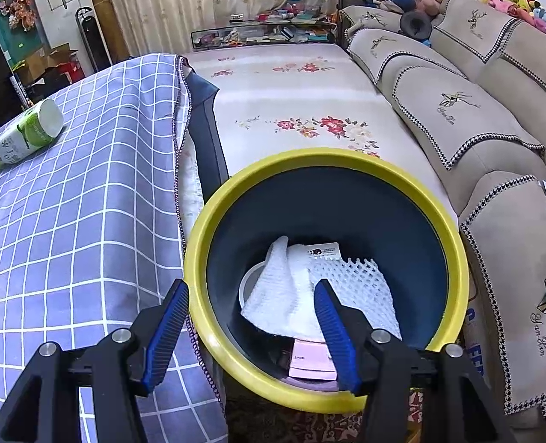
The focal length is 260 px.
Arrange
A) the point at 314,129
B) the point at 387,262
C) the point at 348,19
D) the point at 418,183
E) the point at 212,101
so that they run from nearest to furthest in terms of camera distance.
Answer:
the point at 418,183 → the point at 387,262 → the point at 212,101 → the point at 314,129 → the point at 348,19

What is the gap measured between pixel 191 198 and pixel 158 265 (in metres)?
0.100

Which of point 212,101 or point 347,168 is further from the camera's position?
point 212,101

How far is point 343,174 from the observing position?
0.849 feet

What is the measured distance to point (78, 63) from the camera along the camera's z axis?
1.483m

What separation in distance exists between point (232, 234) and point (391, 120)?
1159 millimetres

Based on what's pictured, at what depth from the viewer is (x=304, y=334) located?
0.244 m

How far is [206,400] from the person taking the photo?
5.35 inches

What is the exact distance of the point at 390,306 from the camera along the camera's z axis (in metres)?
0.260

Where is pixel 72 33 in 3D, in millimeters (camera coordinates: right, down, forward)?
(-1662, -1635, 1301)

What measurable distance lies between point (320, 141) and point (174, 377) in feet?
3.279

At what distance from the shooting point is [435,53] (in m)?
1.125

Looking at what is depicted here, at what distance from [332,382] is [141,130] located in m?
0.322

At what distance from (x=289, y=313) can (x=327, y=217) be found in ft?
0.390

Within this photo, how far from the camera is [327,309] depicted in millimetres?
102

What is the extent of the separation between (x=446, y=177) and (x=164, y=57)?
90.6 cm

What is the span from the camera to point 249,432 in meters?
0.576

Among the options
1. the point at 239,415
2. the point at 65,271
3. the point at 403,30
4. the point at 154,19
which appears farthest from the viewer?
the point at 154,19

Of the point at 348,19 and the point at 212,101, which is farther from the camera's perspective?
the point at 348,19

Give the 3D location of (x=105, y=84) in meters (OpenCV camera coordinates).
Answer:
(-0.228, -0.192, 0.274)

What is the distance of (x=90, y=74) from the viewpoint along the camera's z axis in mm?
1658

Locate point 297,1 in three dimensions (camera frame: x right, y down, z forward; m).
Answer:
(0.283, -2.074, 1.841)

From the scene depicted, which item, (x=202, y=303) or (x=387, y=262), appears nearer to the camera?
(x=202, y=303)
